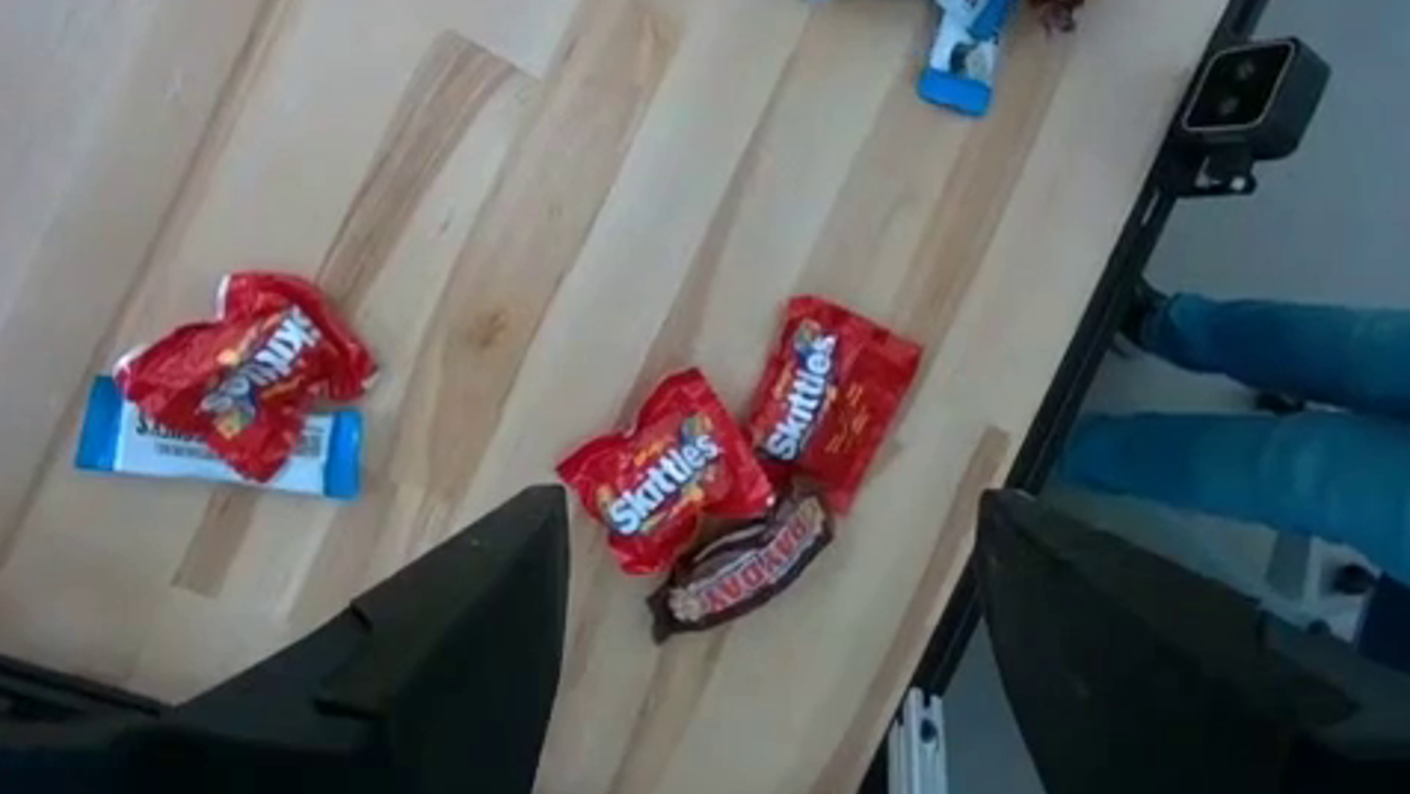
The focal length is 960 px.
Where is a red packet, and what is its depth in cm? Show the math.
Location: (670, 472)
Opposite edges: (602, 522), (740, 429)
Size in the image = √((740 − 602)² + (522 − 429)²) = 166 px
Actual size ≈ 6.8 cm
Distance = focal length × actual size / size in the image = 960 × 6.8 / 166 = 39.3 cm
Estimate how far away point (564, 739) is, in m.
0.414
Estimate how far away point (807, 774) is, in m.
0.451
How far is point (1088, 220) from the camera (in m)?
0.453
